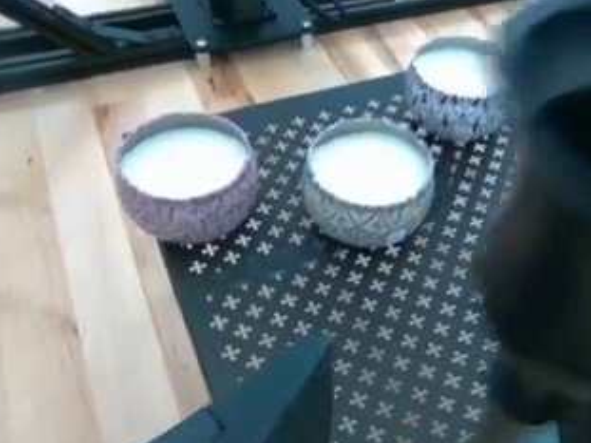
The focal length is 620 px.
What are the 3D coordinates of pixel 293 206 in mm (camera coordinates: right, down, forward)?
(0, -7, 312)

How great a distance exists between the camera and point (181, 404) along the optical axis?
392mm

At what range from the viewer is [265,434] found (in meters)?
0.066

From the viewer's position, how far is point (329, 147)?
11.78 inches

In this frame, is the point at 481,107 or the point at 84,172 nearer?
the point at 481,107

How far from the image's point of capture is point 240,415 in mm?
71

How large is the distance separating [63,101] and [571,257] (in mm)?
598

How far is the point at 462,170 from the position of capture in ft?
1.072

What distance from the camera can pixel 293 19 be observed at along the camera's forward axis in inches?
25.45

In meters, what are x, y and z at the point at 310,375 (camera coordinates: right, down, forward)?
(0.002, 0.020, 0.081)

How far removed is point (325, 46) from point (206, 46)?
123mm

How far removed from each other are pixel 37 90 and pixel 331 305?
44.5 cm

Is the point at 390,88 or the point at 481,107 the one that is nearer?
the point at 481,107

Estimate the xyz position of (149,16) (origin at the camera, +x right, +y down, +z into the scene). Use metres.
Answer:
(-0.143, -0.205, 0.656)

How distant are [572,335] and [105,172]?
50.9cm

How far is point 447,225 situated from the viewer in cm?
29.9

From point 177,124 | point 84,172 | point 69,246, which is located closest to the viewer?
point 177,124

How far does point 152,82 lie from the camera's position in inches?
24.08

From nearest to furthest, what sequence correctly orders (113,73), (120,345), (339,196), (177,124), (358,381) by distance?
(358,381)
(339,196)
(177,124)
(120,345)
(113,73)

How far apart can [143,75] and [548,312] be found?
60.4cm

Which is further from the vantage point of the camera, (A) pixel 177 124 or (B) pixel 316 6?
(B) pixel 316 6

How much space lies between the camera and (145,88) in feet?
1.991
